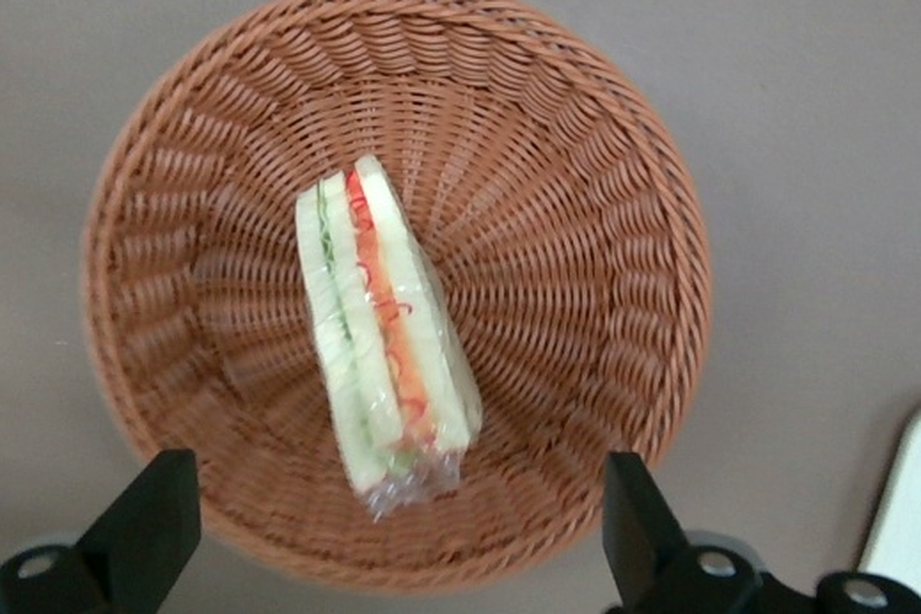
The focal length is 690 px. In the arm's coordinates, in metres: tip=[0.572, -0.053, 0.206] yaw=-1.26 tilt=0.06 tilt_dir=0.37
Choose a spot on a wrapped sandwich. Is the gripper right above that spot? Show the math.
Wrapped sandwich: pixel (385, 339)
Where the gripper would land: (426, 343)
Offset right in the image ≈ -0.016 m
Offset up in the image ≈ 0.001 m
Image right, in the arm's axes = (cos(yaw), sin(yaw)) = (cos(-1.26), sin(-1.26)) = (0.306, -0.952)
Image up, in the arm's axes = (-sin(yaw), cos(yaw)) = (0.952, 0.306)
Move = offset right * image right + offset up * image up = -0.016 * (0.306, -0.952) + 0.001 * (0.952, 0.306) = (-0.004, 0.016) m
Goal = tip + move = (0.572, -0.053) + (-0.004, 0.016) = (0.568, -0.037) m
Length of the move = sqrt((-0.004)^2 + 0.016^2) = 0.016 m
Lined up (within 0.02 m)? 0.016 < 0.02, so yes
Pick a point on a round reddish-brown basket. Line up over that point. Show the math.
Round reddish-brown basket: pixel (595, 162)
Where the gripper would land: (426, 343)
Offset right in the image ≈ 0.081 m
Offset up in the image ≈ 0.070 m
Image right, in the arm's axes = (cos(yaw), sin(yaw)) = (cos(-1.26), sin(-1.26)) = (0.306, -0.952)
Image up, in the arm's axes = (-sin(yaw), cos(yaw)) = (0.952, 0.306)
Move = offset right * image right + offset up * image up = 0.081 * (0.306, -0.952) + 0.070 * (0.952, 0.306) = (0.091, -0.056) m
Goal = tip + move = (0.572, -0.053) + (0.091, -0.056) = (0.663, -0.109) m
Length of the move = sqrt(0.091^2 + (-0.056)^2) = 0.107 m
Lined up before the move (within 0.02 m)? 0.107 >= 0.02, so no
